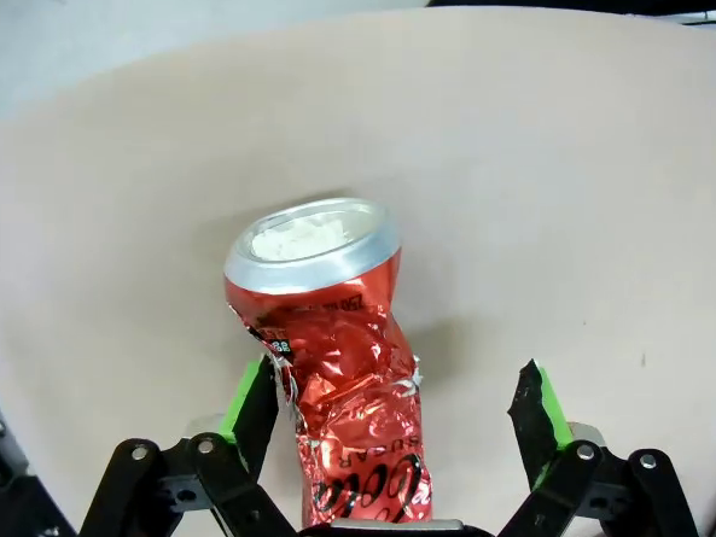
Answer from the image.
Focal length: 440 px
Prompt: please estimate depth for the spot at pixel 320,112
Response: About 14.1 centimeters

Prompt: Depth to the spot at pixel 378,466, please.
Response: About 12.1 centimeters

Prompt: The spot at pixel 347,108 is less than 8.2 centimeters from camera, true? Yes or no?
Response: No

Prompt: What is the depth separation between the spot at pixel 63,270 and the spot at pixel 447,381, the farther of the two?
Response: About 3.3 centimeters

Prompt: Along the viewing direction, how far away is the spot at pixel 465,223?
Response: About 15.8 centimeters

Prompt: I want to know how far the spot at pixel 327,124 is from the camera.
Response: About 14.3 centimeters

